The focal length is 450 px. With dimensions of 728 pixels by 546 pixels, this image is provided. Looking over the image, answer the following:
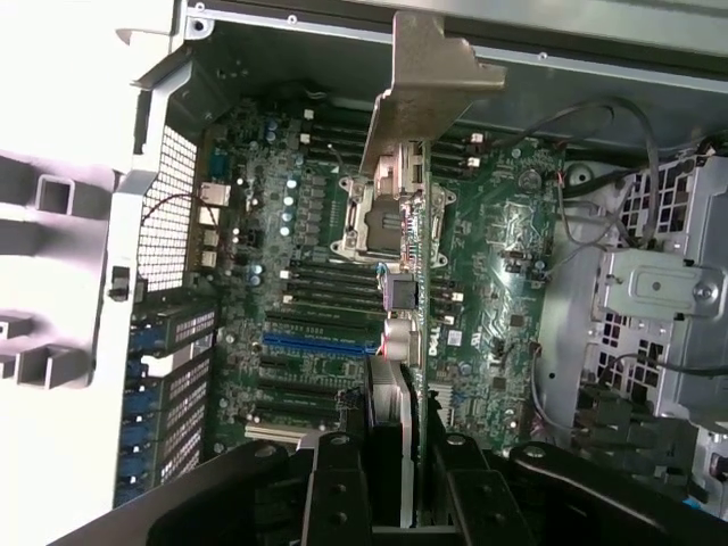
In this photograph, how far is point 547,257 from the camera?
0.40m

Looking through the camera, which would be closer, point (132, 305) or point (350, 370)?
point (132, 305)

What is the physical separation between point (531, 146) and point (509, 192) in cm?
4.5

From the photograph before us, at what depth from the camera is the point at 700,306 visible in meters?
0.32

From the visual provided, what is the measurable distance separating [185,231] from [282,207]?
0.275ft

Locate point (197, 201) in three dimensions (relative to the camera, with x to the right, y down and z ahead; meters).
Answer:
(-0.134, -0.062, 0.361)

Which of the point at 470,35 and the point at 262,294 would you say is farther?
the point at 262,294

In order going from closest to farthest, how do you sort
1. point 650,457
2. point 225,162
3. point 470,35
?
point 470,35, point 650,457, point 225,162

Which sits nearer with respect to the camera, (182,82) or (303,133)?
(182,82)

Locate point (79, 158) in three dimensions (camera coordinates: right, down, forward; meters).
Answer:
(-0.259, -0.110, 0.405)

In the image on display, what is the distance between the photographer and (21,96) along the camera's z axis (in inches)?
15.88

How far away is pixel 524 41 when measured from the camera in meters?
0.24

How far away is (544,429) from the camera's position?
0.40 meters

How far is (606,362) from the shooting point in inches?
15.61

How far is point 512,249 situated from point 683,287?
0.422 ft

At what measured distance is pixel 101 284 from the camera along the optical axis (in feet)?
1.35

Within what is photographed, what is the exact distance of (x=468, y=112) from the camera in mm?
361

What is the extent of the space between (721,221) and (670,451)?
0.567 ft

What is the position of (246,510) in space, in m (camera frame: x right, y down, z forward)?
(-0.024, 0.048, 0.092)

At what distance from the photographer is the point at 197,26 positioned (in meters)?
0.24

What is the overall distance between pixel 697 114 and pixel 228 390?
417 millimetres

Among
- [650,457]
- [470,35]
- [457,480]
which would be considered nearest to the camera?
[457,480]

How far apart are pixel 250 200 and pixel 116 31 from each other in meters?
0.16
